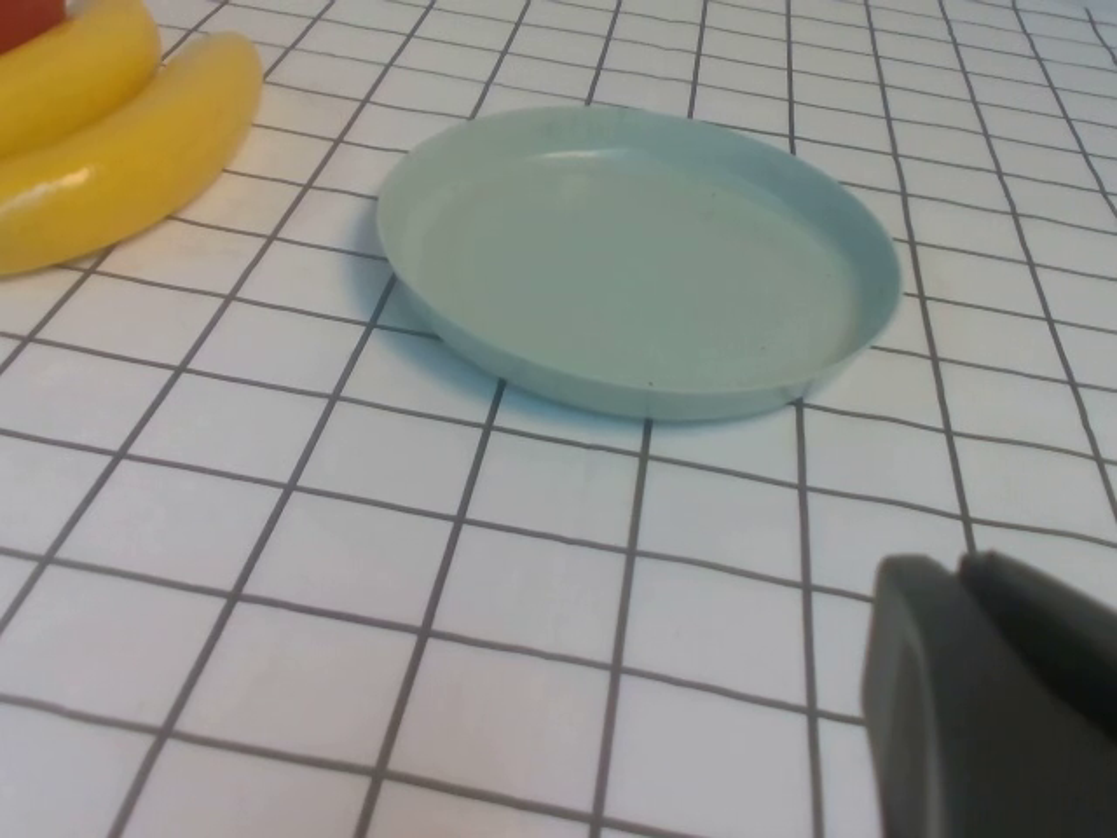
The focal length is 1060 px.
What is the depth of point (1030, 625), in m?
0.10
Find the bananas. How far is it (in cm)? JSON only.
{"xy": [124, 151], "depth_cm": 36.9}
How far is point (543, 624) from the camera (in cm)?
28.0
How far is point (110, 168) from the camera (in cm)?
36.4
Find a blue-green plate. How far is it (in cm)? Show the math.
Pixel: (637, 255)
Opposite edges: (376, 212), (891, 315)
Span in the image = √((891 - 376)² + (315 - 212)²) = 525 px
Physical span ≈ 18.7 cm
Depth = focal length × physical span / span in the image = 1060 × 18.7 / 525 = 37.8 cm
